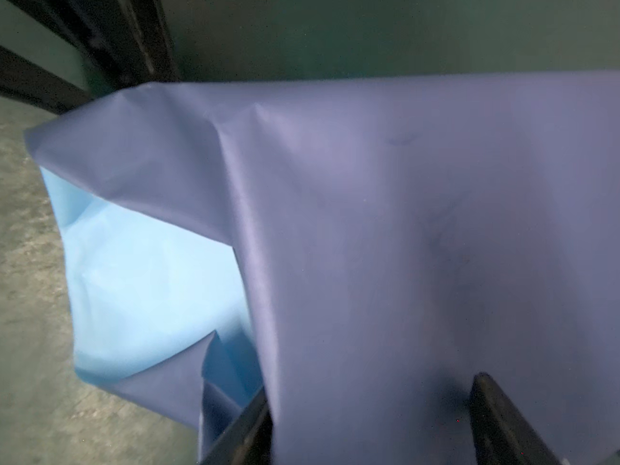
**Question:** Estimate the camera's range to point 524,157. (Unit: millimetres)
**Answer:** 103 mm.

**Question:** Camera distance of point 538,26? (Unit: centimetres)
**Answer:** 18.9 cm.

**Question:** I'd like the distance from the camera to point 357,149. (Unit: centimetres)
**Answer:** 8.7 cm.

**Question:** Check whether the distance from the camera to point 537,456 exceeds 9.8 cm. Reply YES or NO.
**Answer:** NO.

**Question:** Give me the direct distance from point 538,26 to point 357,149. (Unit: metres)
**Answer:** 0.212 m.

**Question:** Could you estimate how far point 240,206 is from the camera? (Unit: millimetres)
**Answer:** 82 mm.

